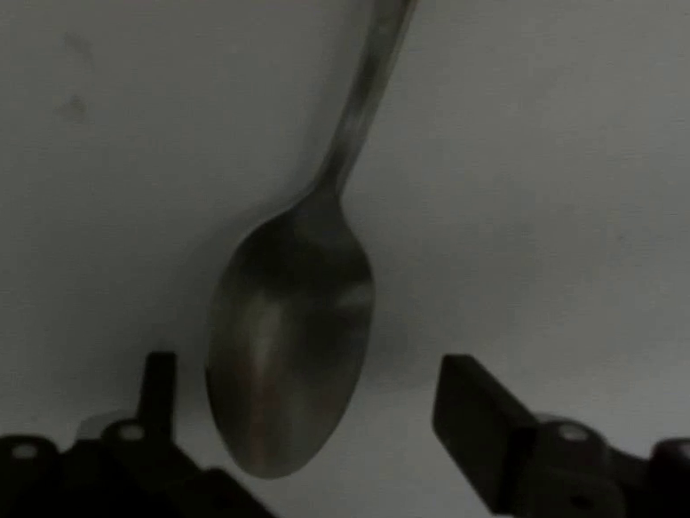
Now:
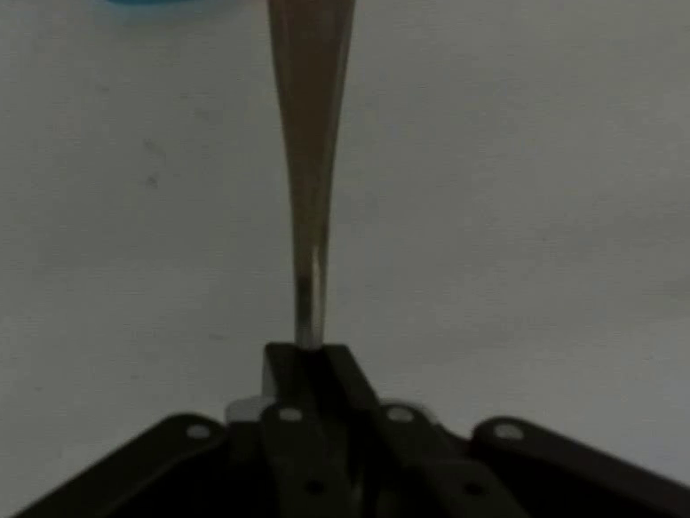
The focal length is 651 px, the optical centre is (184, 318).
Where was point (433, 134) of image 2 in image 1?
[508, 76]
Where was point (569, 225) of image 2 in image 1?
[652, 222]
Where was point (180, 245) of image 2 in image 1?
[117, 220]
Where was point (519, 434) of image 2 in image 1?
on the gripper
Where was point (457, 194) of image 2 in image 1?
[524, 169]
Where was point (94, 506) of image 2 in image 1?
on the gripper
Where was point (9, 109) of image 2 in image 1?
out of view
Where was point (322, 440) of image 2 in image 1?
on the gripper
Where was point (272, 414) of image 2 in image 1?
on the gripper
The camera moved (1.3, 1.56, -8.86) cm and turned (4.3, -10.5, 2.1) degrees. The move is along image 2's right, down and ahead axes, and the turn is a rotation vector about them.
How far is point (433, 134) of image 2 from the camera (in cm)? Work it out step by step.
Match in image 1: (508, 76)
Lens distortion: small
With the camera's turn undone = (508, 76) rotated by (-4.3, 10.5, -2.1) degrees = (652, 91)
Shift in x = 652 - 433 = 219 px
Pixels from centre = 652 - 184 = 468 px
Depth = (focal length * move right - pixels from centre * move ahead) / shift = (651 * 1.3 - 468 * (-8.86)) / 219 = (846.3 - (-4146.48)) / 219 = 4992.78 / 219 = 22.8 cm
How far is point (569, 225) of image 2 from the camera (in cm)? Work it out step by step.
Match in image 1: (652, 222)
Lens distortion: small
With the camera's turn undone = (652, 222) rotated by (-4.3, 10.5, -2.1) degrees = (853, 237)
Shift in x = 853 - 569 = 284 px
Pixels from centre = 853 - 184 = 669 px
Depth = (focal length * move right - pixels from centre * move ahead) / shift = (651 * 1.3 - 669 * (-8.86)) / 284 = (846.3 - (-5927.34)) / 284 = 6773.64 / 284 = 23.9 cm
